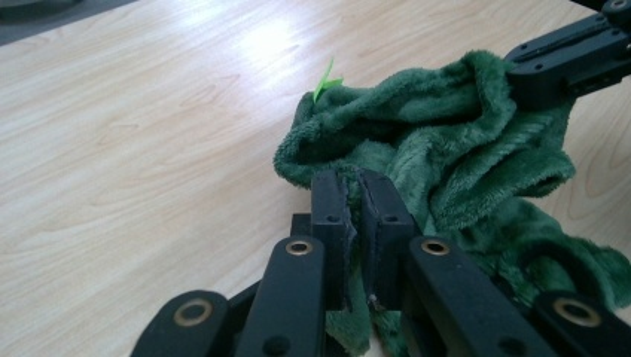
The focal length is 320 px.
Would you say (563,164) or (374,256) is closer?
(374,256)

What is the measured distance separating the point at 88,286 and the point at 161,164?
93 millimetres

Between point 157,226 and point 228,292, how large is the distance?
0.225 feet

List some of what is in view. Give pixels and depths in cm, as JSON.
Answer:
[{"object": "green plush", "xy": [447, 142], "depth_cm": 13.3}]

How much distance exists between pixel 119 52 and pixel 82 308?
0.809 ft

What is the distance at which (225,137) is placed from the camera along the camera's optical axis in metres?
0.258

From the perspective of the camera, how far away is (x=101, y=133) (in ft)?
0.849

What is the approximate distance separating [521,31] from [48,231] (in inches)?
18.33

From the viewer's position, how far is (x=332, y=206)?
85 mm

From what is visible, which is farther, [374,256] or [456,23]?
[456,23]

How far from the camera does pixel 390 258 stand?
0.077 meters

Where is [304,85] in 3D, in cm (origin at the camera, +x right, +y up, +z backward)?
(-1.0, 8.5, -29.5)

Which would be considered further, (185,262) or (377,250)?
(185,262)

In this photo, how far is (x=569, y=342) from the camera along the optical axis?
1.89 inches

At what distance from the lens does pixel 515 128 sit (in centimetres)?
14.3

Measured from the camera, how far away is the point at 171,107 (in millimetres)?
276

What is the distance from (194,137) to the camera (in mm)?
258

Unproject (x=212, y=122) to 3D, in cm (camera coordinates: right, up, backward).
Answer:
(-8.6, 4.6, -26.7)
